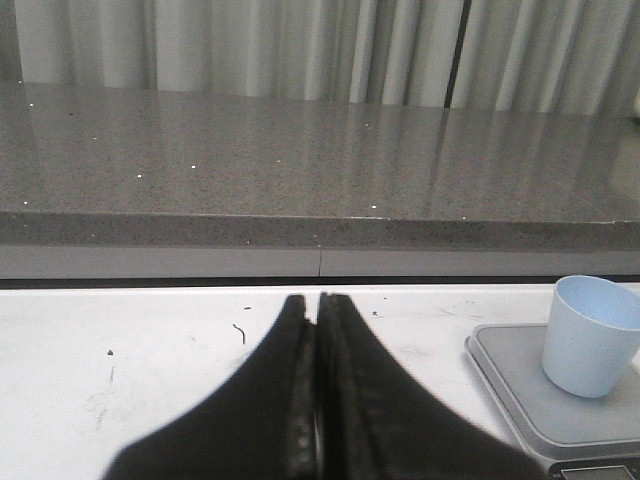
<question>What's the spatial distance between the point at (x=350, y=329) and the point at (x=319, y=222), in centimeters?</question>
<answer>~47.4 cm</answer>
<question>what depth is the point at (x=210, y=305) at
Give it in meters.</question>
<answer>~0.560 m</answer>
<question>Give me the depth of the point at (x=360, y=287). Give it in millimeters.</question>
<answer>~619 mm</answer>
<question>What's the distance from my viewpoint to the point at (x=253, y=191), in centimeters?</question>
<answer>~62.8 cm</answer>
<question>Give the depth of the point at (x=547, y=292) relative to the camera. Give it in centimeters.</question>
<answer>~64.3 cm</answer>
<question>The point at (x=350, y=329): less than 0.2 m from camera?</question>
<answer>yes</answer>
